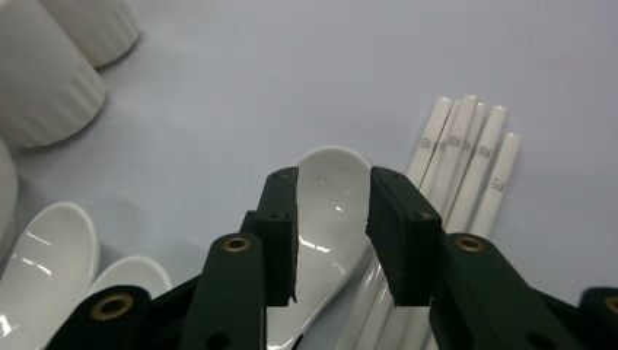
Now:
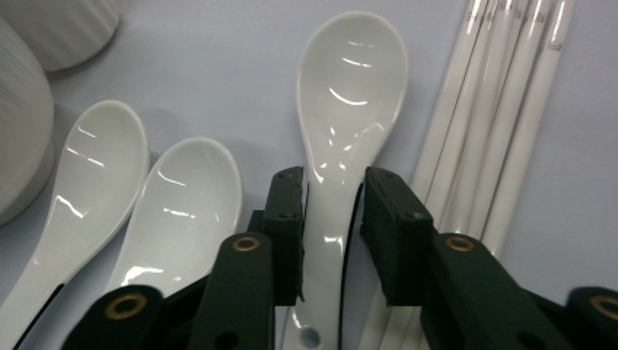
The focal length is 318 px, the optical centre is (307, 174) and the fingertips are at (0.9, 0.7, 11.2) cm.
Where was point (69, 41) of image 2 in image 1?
[48, 124]
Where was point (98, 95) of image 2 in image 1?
[70, 177]
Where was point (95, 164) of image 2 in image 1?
[42, 271]
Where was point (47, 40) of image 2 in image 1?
[26, 124]
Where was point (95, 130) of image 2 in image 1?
[46, 235]
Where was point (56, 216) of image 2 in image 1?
out of view
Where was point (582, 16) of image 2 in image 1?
[528, 151]
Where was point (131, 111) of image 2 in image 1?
[86, 216]
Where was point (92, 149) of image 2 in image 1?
[40, 255]
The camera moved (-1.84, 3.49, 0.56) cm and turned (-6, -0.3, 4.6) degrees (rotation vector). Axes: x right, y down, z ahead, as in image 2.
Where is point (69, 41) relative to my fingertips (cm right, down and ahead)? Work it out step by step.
Match in image 1: (48, 124)
Lens distortion: small
Without the rotation = (48, 124) rotated by (6, 0.3, -4.6) degrees = (41, 111)
Parallax in y = 111 − 41 = 70 px
Pixels from centre = 111 − 174 = -63 px
Depth = (focal length × move down − pixels from centre × move ahead) / parallax = (318 × 3.49 − (-63) × 0.56) / 70 = (1109.82 − (-35.28)) / 70 = 1145.1 / 70 = 16.4 cm
Right of the camera ≈ -12.5 cm
Down from the camera ≈ -7.0 cm
From the fingertips = (right, down, depth) − fingertips = (-12.5, -7.0, 16.4) − (0.9, 0.7, 11.2) = (-13.4, -7.7, 5.2) cm
Would closing now pinch that exact spot? no
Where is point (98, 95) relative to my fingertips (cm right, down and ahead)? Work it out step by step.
Match in image 1: (70, 177)
Lens distortion: small
Without the rotation = (70, 177) rotated by (6, 0.3, -4.6) degrees = (72, 163)
Parallax in y = 163 − 95 = 68 px
Pixels from centre = 163 − 174 = -11 px
Depth = (focal length × move down − pixels from centre × move ahead) / parallax = (318 × 3.49 − (-11) × 0.56) / 68 = (1109.82 − (-6.16)) / 68 = 1115.98 / 68 = 16.4 cm
Right of the camera ≈ -10.9 cm
Down from the camera ≈ -4.2 cm
From the fingertips = (right, down, depth) − fingertips = (-10.9, -4.2, 16.4) − (0.9, 0.7, 11.2) = (-11.8, -4.9, 5.2) cm
Would closing now pinch that exact spot? no
